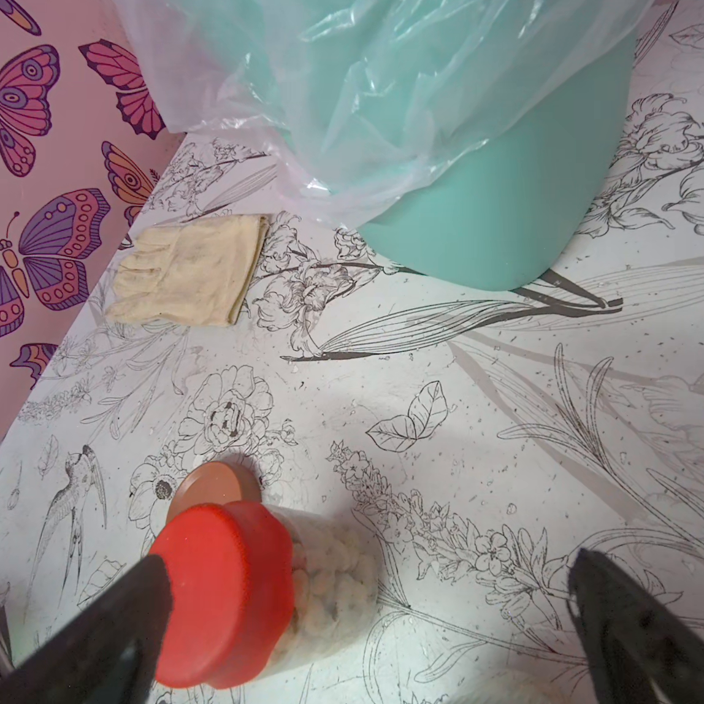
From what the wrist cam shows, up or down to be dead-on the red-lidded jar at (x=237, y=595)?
Down
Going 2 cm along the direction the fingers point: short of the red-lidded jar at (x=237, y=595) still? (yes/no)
Yes
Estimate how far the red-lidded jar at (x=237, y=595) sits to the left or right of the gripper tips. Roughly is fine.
5 cm left
